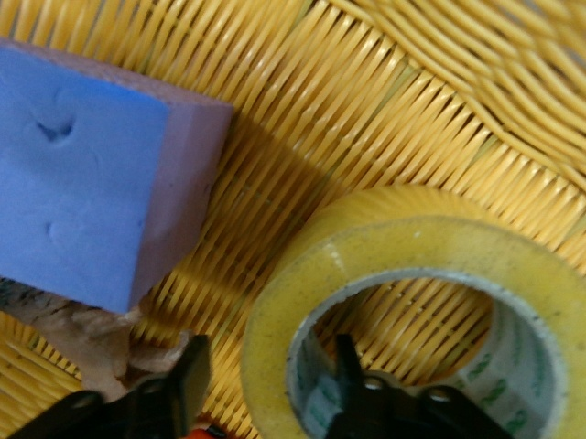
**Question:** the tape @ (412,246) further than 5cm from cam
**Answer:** yes

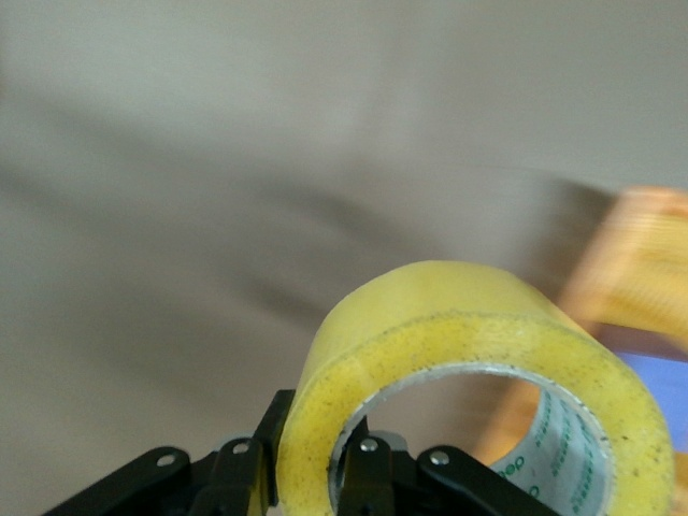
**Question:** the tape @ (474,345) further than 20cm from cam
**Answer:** no

